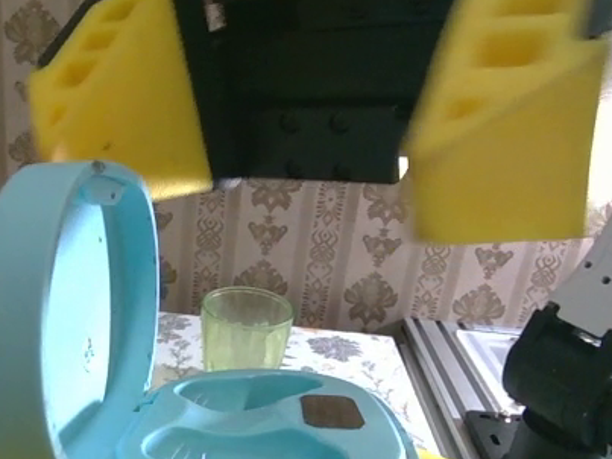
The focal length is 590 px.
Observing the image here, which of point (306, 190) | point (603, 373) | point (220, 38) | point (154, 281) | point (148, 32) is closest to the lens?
point (154, 281)

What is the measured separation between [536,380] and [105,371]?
39.2 cm

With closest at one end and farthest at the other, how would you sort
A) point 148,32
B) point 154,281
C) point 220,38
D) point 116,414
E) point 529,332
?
1. point 116,414
2. point 154,281
3. point 148,32
4. point 220,38
5. point 529,332

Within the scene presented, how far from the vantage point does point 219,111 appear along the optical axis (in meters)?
0.177

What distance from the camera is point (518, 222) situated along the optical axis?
9.7 centimetres

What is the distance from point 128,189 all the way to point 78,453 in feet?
0.122

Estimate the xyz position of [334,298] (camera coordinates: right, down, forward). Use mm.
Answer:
(35, 89, 755)

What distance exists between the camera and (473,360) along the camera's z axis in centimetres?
68.1

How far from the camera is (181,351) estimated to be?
1.987 ft

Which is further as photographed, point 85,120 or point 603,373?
point 603,373

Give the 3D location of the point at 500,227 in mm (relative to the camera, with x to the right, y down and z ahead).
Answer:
(30, 0, 97)

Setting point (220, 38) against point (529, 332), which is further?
point (529, 332)

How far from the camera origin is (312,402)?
0.287 feet

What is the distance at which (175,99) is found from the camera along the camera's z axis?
0.510 ft

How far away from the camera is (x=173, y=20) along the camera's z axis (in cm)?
15.4

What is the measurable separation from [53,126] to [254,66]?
2.82 inches

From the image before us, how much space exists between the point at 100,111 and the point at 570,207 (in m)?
0.095

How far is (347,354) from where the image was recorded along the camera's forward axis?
0.652 meters

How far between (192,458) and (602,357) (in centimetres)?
39.5

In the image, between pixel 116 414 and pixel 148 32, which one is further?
pixel 148 32

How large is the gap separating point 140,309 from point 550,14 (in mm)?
85

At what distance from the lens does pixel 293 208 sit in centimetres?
71.8

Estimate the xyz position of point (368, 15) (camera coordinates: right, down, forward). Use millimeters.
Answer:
(15, -54, 156)
